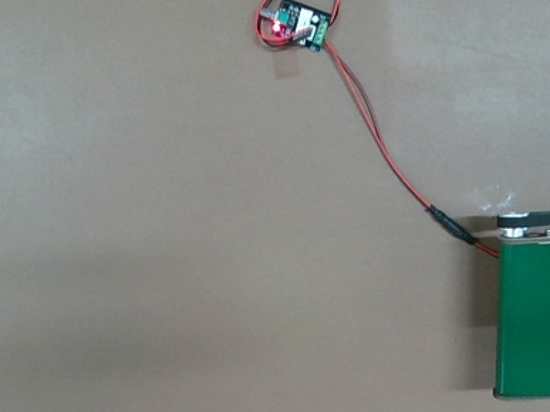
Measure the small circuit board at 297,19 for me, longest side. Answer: 4.9 centimeters
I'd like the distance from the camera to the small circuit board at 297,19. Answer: 51.3 centimeters
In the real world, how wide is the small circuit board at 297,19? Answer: 3.4 centimeters
